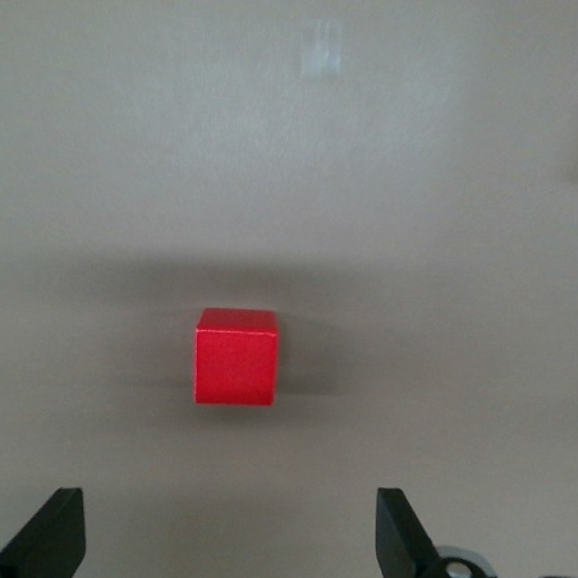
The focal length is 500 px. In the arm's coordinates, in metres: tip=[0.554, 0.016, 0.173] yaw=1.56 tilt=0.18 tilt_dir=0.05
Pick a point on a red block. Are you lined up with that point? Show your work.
Red block: pixel (234, 358)
Where the gripper would land: (241, 357)
Error right in the picture ≈ -0.004 m
Error up in the picture ≈ -0.001 m
Picture right, in the arm's axes = (cos(yaw), sin(yaw)) = (cos(1.56), sin(1.56)) = (0.011, 1.000)
Picture up, in the arm's axes = (-sin(yaw), cos(yaw)) = (-1.000, 0.011)
Move = error right · picture right + error up · picture up = -0.004 · (0.011, 1.000) + (-0.001) · (-1.000, 0.011) = (0.001, -0.004) m
Goal = tip + move = (0.554, 0.016) + (0.001, -0.004) = (0.555, 0.012) m
Length of the move = √(0.001² + (-0.004)²) = 0.004 m
Lined up (within 0.02 m)? 0.004 < 0.02, so yes
